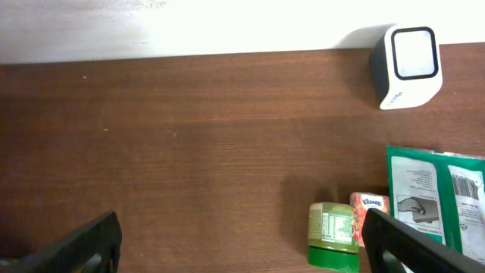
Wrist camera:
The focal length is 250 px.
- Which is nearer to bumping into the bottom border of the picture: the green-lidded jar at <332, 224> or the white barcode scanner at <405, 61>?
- The green-lidded jar
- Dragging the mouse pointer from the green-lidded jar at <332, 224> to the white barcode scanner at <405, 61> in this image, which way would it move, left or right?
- Right
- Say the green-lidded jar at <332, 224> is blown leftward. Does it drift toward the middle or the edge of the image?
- The middle
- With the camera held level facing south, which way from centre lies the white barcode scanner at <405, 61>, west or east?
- West
